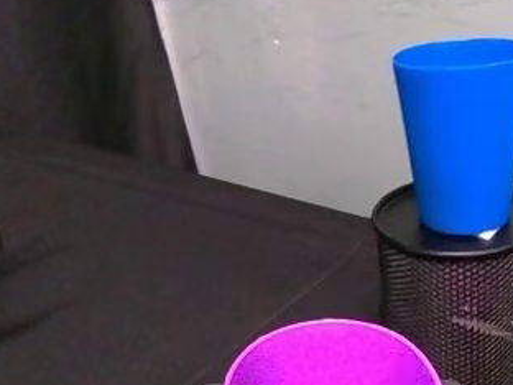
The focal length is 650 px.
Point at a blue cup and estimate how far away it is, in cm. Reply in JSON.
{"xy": [461, 88], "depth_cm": 26.8}
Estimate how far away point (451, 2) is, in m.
0.710
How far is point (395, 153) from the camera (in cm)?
85.2
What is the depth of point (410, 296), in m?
0.315
